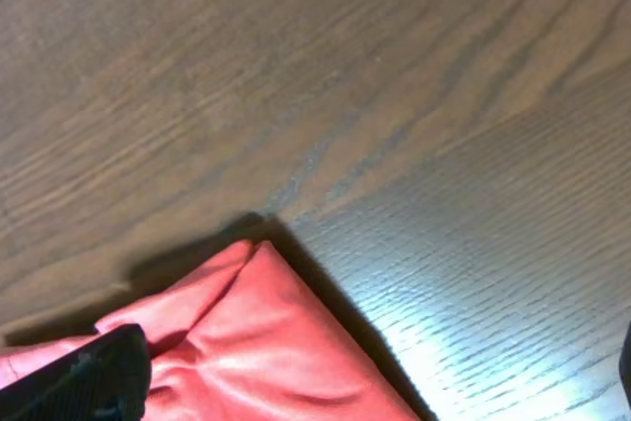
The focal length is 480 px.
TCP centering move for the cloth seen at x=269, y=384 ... 65 millimetres to the left, 146 millimetres down
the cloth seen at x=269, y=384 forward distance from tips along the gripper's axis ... 129 millimetres
